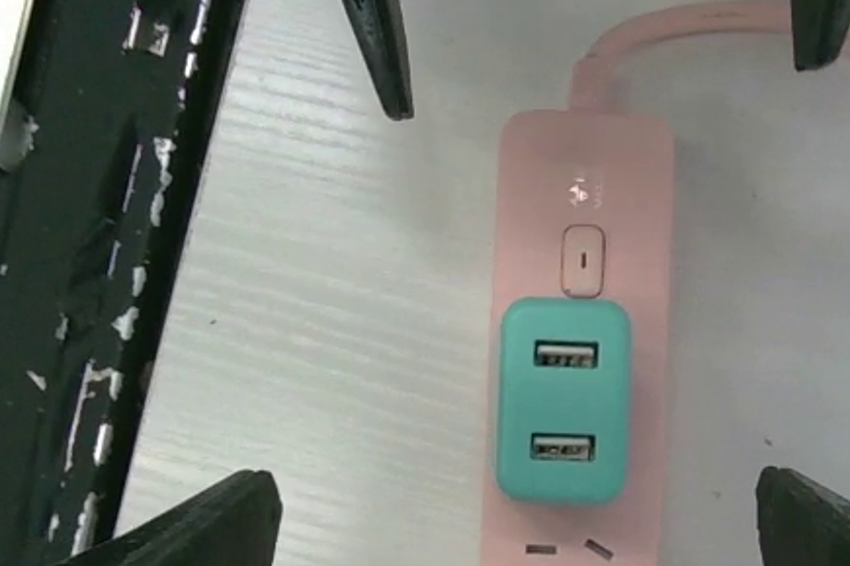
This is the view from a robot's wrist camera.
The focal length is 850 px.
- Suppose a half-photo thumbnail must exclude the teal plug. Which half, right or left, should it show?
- Left.
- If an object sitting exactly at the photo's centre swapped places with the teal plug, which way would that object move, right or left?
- Right.
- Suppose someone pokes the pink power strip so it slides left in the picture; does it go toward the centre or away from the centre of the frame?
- Toward the centre.
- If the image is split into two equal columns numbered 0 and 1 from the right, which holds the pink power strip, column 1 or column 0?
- Column 0.
